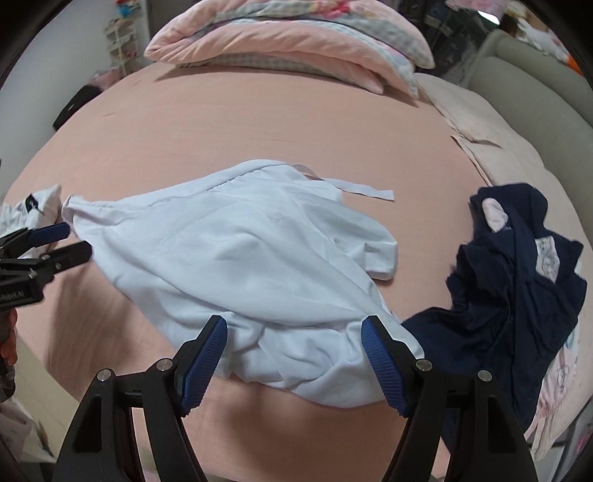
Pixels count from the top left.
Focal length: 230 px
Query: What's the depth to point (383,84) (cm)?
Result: Around 49.0 centimetres.
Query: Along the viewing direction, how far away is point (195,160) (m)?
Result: Around 0.290 metres.
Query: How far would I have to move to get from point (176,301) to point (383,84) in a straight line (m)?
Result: Around 0.724 metres.
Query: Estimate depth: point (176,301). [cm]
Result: Around 13.4 centimetres.
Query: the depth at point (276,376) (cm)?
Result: Around 13.2 centimetres.
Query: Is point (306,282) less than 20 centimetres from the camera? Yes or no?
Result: Yes.
